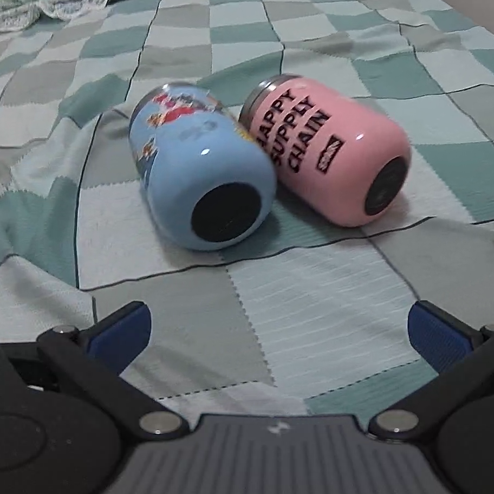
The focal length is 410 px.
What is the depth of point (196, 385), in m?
0.188
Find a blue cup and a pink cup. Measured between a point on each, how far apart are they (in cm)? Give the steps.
Blue cup: at (208, 179), depth ≈ 22.7 cm
Pink cup: at (340, 155), depth ≈ 24.6 cm
Difference across the image ≈ 8.0 cm
Depth difference = 24.6 - 22.7 = 1.9 cm
Straight-line distance = √(difference across the image² + depth difference²) = √(8.0² + 1.9²) = 8.2 cm
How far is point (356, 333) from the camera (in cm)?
22.0
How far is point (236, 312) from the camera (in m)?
0.232
